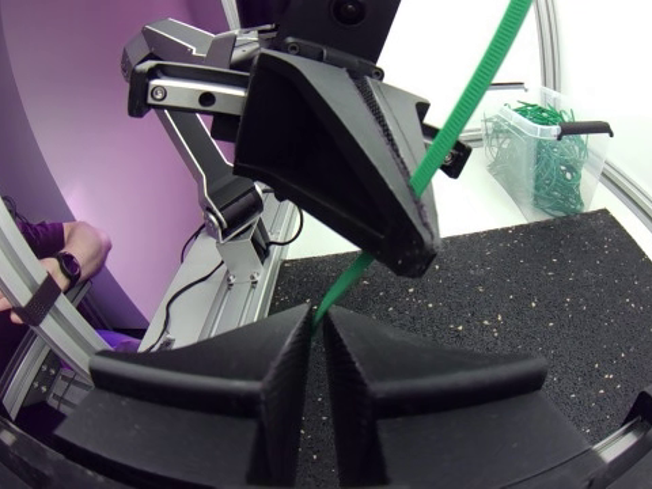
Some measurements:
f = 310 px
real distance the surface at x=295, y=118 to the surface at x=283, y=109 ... 5 mm.
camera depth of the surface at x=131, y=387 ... 37 mm.
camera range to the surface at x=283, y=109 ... 97 mm.
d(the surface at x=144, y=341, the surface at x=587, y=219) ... 765 mm.
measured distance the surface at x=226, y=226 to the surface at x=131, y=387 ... 374 mm.
